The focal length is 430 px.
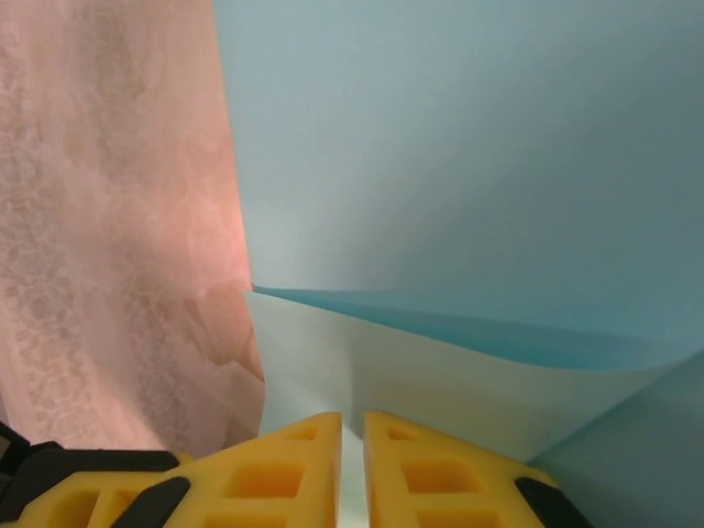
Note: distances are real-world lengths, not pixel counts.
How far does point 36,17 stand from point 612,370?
9.06 inches

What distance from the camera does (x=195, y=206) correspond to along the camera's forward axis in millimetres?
124

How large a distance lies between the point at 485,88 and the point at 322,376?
7.0 cm

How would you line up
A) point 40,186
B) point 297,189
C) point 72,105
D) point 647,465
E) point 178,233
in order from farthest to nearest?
point 40,186 > point 72,105 > point 178,233 > point 297,189 > point 647,465

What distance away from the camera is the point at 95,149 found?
163 millimetres

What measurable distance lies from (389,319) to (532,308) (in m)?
0.028

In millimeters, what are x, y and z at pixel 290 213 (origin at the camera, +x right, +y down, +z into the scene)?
(-14, -12, 97)

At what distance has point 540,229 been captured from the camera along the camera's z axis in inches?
2.47

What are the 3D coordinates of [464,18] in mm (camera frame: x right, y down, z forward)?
(17, -37, 63)

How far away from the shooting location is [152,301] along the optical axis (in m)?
0.158

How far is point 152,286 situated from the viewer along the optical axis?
155mm

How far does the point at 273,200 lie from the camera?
0.330ft

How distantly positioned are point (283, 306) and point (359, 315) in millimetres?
25

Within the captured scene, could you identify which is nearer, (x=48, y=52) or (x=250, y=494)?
(x=250, y=494)

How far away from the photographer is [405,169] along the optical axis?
7.5 cm

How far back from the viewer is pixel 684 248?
52 mm

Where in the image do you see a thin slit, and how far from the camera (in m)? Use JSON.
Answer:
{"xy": [517, 343], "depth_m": 0.069}

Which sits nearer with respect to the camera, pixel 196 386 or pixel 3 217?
pixel 196 386
